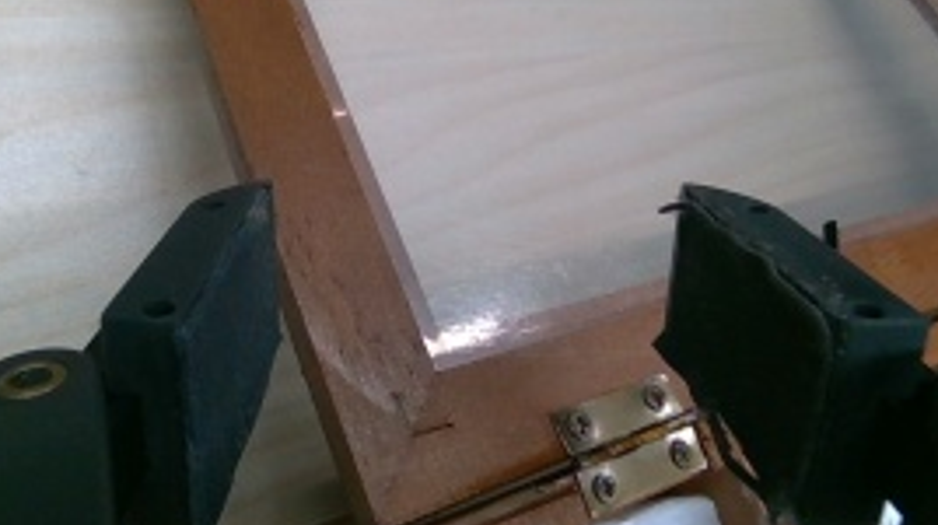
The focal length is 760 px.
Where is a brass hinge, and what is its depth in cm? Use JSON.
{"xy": [628, 432], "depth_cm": 11.6}
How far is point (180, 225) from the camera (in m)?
0.085
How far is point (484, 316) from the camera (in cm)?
17.0
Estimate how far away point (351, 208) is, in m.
0.120
